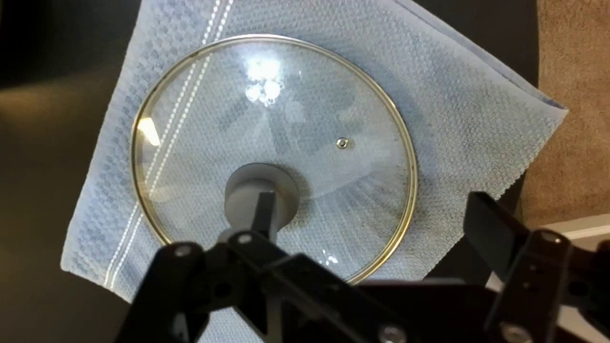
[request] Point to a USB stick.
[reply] I can't see the USB stick here.
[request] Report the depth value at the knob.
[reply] 29cm.
